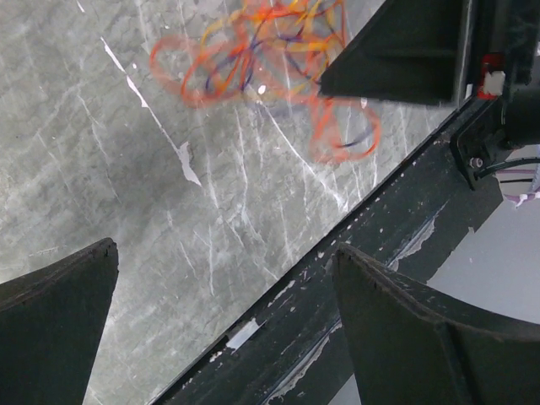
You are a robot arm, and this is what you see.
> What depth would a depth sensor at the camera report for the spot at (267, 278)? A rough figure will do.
12 inches.
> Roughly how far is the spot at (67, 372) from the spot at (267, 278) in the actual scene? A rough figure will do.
8 inches.
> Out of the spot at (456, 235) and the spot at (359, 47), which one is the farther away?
The spot at (456, 235).
